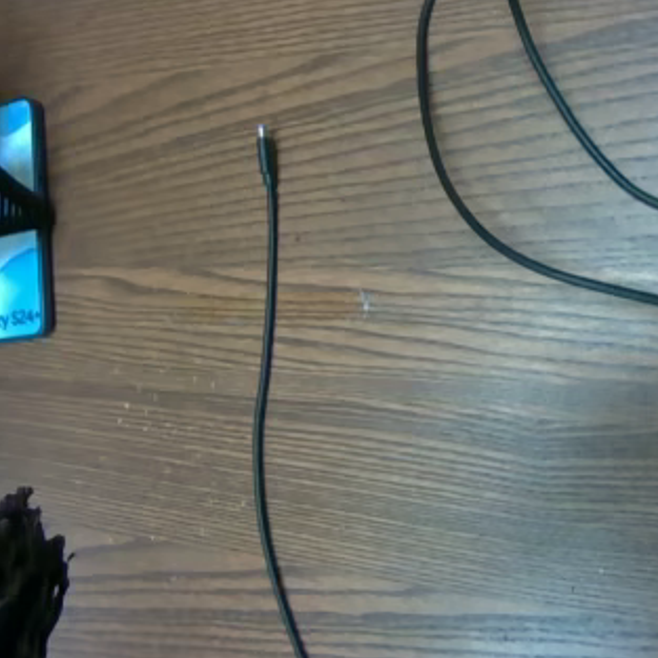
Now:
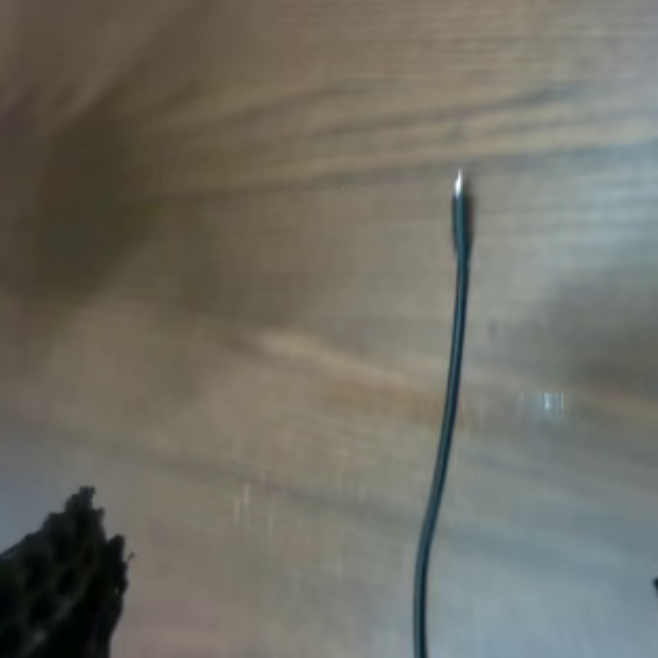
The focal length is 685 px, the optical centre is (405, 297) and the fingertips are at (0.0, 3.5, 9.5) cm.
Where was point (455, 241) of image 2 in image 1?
[263, 173]
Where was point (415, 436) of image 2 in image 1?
[249, 332]
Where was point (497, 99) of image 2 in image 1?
[289, 67]
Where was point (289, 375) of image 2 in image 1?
[153, 298]
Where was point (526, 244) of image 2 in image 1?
[316, 171]
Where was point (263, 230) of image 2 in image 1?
[131, 185]
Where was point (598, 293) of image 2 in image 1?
[367, 200]
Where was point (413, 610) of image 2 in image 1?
[254, 476]
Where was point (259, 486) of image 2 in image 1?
[136, 392]
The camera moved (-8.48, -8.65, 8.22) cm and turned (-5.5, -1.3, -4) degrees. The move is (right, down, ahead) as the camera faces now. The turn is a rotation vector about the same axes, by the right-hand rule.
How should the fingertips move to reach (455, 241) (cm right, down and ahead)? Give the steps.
In image 1: (263, 173)
Lens distortion: small
With the camera's turn undone = (263, 173) rotated by (5.5, 1.3, 4) degrees = (288, 95)
Parallax in x = 288 − 455 = -167 px
Pixels from centre = 288 − 405 = -117 px
Depth = (focal length × move right − pixels from centre × move ahead) ÷ parallax = (685 × (-8.48) − (-117) × 8.22) ÷ (-167) = (-5808.8 − (-961.74)) ÷ (-167) = -4847.06 ÷ (-167) = 29.0 cm
Right of the camera = (x − centre x) × depth ÷ focal length = (455 − 405) × 29.0 ÷ 685 = 2.1 cm
Down from the camera = (y − centre y) × depth ÷ focal length = (241 − 297) × 29.0 ÷ 685 = -2.4 cm
From the fingertips = (right, down, depth) − fingertips = (2.1, -2.4, 29.0) − (0.0, 3.5, 9.5) = (2.1, -5.9, 19.5) cm
Would the fingertips close on that exact spot? no
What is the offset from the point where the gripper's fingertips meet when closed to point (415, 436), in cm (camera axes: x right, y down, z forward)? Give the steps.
In image 1: (249, 332)
Lens distortion: small
With the camera's turn undone = (249, 332) rotated by (5.5, 1.3, 4) degrees = (265, 256)
Parallax in y = 256 − 436 = -180 px
Pixels from centre = 256 − 297 = -41 px
Depth = (focal length × move down − pixels from centre × move ahead) ÷ parallax = (685 × (-8.65) − (-41) × 8.22) ÷ (-180) = (-5925.25 − (-337.02)) ÷ (-180) = -5588.23 ÷ (-180) = 31.0 cm
Right of the camera = (x − centre x) × depth ÷ focal length = (415 − 405) × 31.0 ÷ 685 = 0.5 cm
Down from the camera = (y − centre y) × depth ÷ focal length = (436 − 297) × 31.0 ÷ 685 = 6.3 cm
From the fingertips = (right, down, depth) − fingertips = (0.5, 6.3, 31.0) − (0.0, 3.5, 9.5) = (0.5, 2.8, 21.5) cm
Would the fingertips close on that exact spot? no
